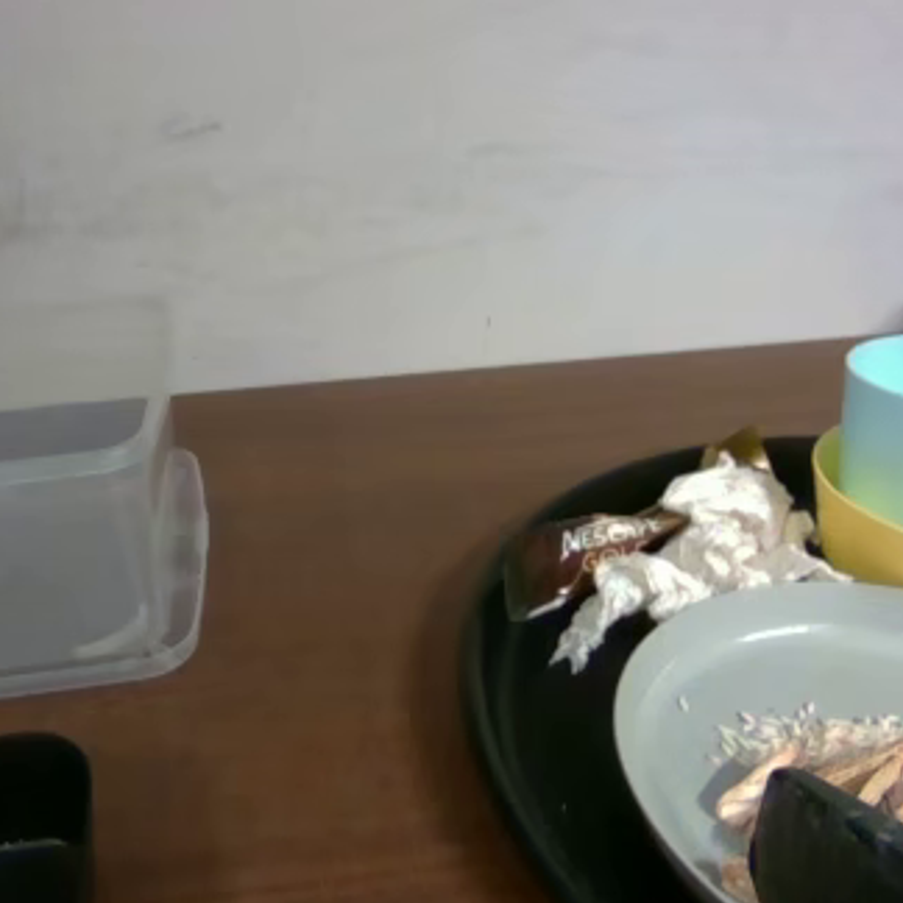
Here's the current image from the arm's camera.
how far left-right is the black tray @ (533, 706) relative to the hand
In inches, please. 3.1 right
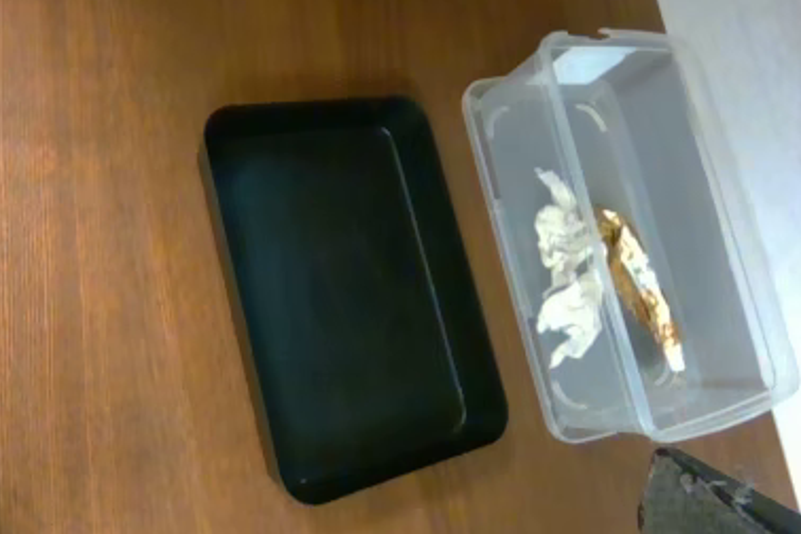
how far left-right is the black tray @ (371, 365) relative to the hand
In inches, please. 1.6 right
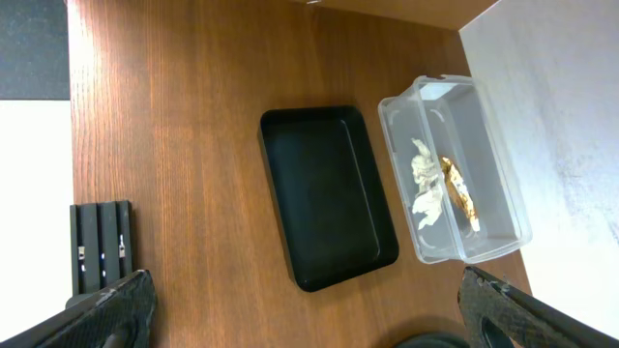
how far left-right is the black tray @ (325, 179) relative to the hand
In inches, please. 0.9 right
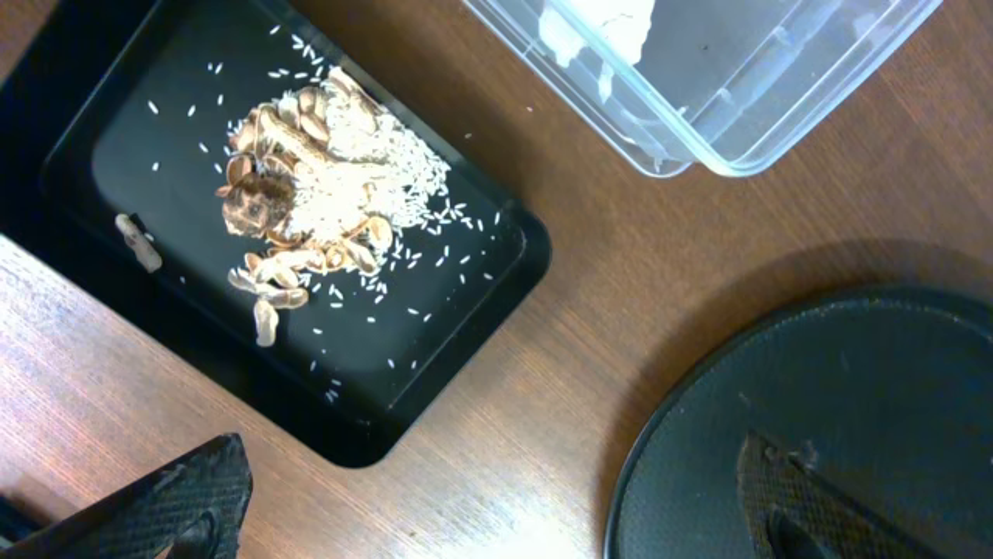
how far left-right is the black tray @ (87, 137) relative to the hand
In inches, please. 9.4 left
